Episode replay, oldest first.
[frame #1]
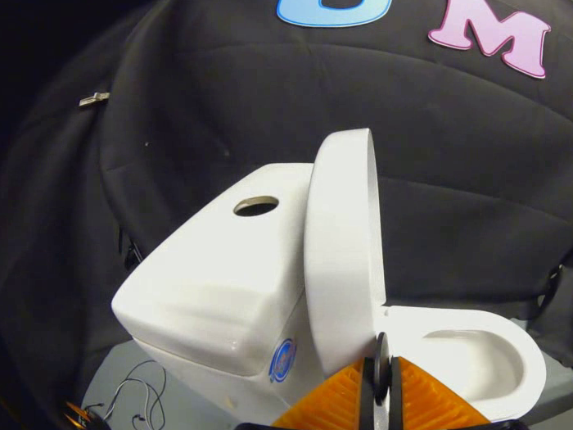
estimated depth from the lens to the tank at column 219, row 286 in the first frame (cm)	17.3
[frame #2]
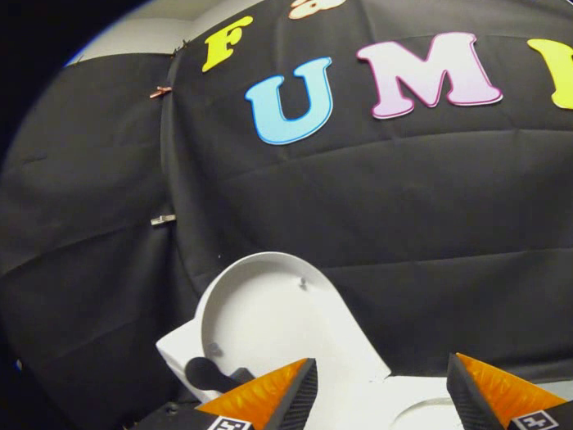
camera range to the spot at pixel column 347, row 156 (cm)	74.3
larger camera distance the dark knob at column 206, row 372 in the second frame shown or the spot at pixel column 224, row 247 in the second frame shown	spot at pixel column 224, row 247 in the second frame shown
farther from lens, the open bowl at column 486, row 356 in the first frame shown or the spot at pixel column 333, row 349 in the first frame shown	open bowl at column 486, row 356 in the first frame shown
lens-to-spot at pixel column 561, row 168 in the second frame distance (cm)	40.7
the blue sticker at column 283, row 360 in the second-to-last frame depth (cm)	16.2
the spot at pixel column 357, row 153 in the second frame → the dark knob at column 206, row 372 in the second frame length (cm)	68.7
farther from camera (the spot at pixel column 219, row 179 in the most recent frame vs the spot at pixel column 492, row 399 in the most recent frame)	spot at pixel column 219, row 179 in the most recent frame
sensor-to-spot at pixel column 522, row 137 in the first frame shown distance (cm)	50.7
